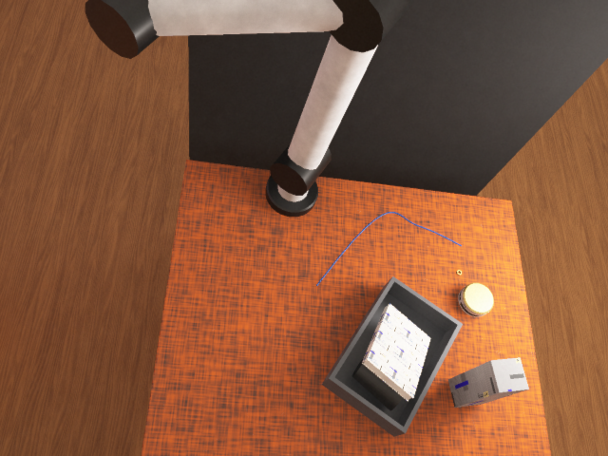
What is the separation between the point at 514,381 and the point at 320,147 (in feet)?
2.082

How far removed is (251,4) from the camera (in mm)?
846

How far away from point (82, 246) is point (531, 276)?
1.871m

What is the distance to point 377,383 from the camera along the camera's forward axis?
120.9 cm

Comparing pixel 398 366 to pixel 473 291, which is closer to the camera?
pixel 398 366

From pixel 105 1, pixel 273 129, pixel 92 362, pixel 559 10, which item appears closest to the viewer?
pixel 105 1

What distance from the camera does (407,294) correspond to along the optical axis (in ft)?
4.392

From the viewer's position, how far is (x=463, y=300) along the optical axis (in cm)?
138.8

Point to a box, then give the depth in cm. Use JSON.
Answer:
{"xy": [488, 382], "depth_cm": 114.2}

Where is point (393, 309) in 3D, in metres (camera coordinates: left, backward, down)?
(-0.215, -1.304, 0.194)

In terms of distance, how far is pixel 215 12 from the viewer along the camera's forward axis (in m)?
0.853

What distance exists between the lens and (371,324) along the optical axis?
134.3 cm

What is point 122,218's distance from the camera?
2.158m

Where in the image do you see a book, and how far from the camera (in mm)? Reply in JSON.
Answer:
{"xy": [397, 351], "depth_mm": 1225}

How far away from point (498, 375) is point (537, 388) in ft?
1.012

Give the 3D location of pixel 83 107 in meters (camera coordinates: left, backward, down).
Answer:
(0.949, -2.343, -0.516)

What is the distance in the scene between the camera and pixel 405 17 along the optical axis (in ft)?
3.853

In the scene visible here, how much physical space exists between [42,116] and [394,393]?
1.888 meters

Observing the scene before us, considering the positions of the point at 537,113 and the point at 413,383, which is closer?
the point at 413,383
